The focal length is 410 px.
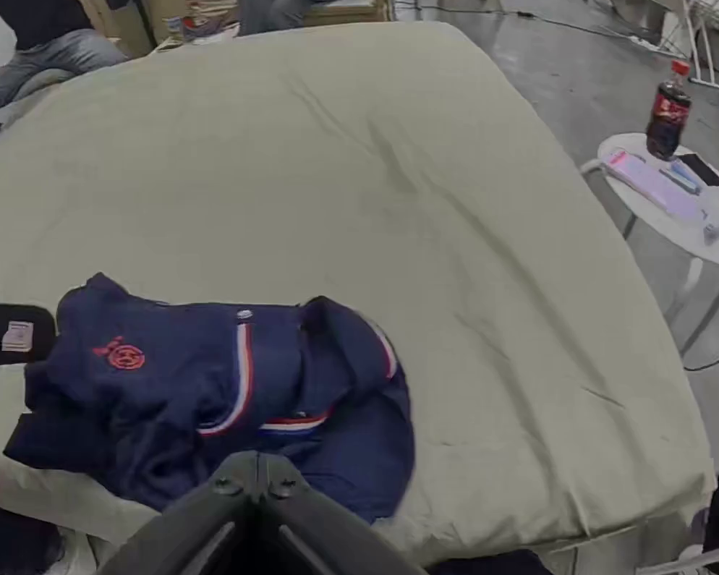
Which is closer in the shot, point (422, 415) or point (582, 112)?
point (422, 415)

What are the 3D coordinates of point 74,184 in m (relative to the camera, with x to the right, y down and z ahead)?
(-0.457, -0.174, 0.547)

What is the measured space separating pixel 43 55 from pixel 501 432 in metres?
1.782

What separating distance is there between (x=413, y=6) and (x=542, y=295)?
329.9 cm

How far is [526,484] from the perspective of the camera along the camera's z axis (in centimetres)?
27.5

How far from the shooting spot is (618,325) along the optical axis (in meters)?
0.355

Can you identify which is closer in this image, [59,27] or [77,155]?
[77,155]

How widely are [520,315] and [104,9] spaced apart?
2291mm

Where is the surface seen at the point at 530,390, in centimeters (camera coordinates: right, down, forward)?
(14.4, 8.2, 32.1)

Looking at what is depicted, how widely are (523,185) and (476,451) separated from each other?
33.2 cm

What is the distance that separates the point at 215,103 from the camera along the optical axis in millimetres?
687

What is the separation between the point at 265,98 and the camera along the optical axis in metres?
0.680

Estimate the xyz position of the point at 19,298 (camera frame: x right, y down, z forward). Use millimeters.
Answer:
(-420, 15, 393)

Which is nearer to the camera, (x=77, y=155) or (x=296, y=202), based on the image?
(x=296, y=202)

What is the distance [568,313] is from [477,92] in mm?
468

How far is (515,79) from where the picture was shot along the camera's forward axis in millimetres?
1818

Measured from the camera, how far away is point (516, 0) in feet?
10.168

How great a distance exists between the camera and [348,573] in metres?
0.064

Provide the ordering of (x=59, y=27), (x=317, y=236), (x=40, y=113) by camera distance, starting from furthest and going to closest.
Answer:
(x=59, y=27) > (x=40, y=113) > (x=317, y=236)

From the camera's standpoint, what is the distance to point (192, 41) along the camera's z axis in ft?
4.989

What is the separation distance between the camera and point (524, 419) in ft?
1.005

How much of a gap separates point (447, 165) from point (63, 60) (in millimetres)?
1447

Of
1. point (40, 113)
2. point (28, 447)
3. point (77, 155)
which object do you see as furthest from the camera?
point (40, 113)
